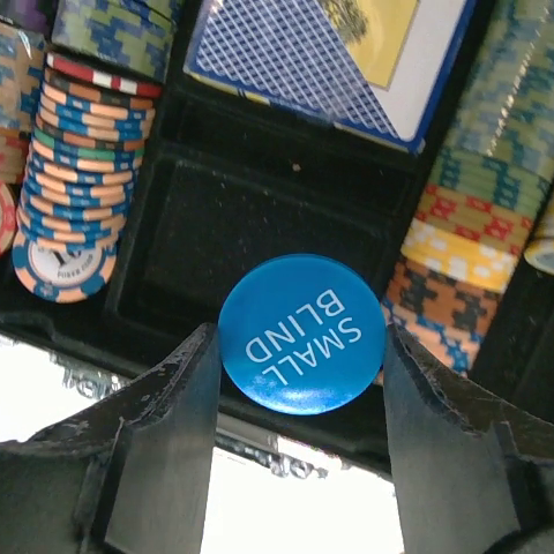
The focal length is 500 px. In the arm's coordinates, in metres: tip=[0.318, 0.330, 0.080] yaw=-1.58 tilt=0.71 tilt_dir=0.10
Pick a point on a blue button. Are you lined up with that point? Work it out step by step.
Blue button: pixel (300, 322)
Spot straight below the gripper: (304, 333)
Gap right in the picture ~ -0.001 m
Gap up in the picture ~ 0.005 m
Picture right, in the arm's axes = (cos(yaw), sin(yaw)) = (cos(-1.58), sin(-1.58)) = (-0.009, -1.000)
Picture up, in the arm's axes = (-sin(yaw), cos(yaw)) = (1.000, -0.009)
Move = gap right * picture right + gap up * picture up = -0.001 * (-0.009, -1.000) + 0.005 * (1.000, -0.009) = (0.005, 0.001) m
Target = tip + move = (0.318, 0.330) + (0.005, 0.001) = (0.323, 0.331) m
Length of the move = sqrt(0.005**2 + 0.001**2) = 0.005 m
Lined up (within 0.02 m)? 0.005 < 0.02, so yes
